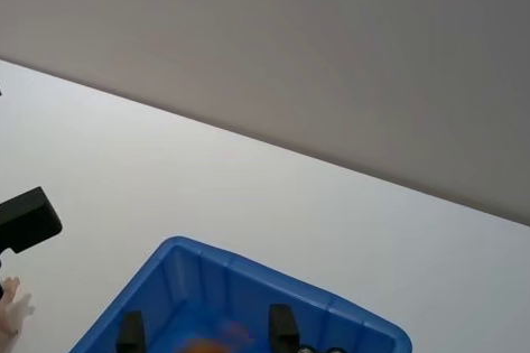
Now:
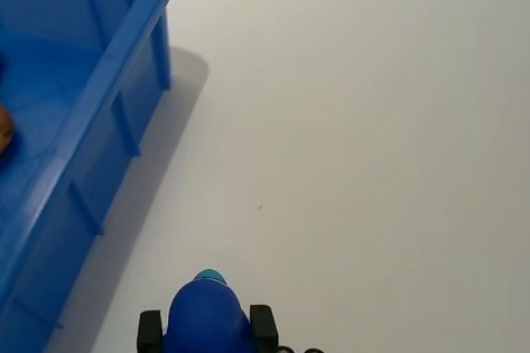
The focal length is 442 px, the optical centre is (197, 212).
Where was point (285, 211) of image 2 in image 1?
out of view
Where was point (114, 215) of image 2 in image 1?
out of view
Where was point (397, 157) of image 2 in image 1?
out of view
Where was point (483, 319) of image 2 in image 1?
out of view
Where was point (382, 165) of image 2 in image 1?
out of view
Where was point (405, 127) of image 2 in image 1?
out of view
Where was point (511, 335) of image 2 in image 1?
out of view
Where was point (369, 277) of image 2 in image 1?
out of view
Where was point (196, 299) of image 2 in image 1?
moved
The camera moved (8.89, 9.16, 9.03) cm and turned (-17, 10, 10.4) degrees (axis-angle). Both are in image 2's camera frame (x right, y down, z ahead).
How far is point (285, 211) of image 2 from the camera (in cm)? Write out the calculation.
Same point in image 1: out of view, so can't triangulate
Depth by eye: about 22.0 cm
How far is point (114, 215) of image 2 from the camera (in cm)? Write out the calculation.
Same point in image 1: out of view, so can't triangulate
Depth by eye: about 22.0 cm
